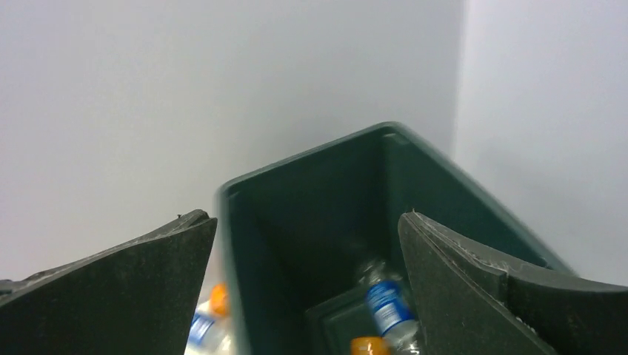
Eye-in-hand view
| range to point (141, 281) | 88 mm. |
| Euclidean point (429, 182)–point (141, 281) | 373 mm. |
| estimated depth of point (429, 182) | 405 mm. |
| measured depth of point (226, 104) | 460 mm. |
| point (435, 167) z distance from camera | 381 mm. |
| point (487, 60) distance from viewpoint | 498 mm. |
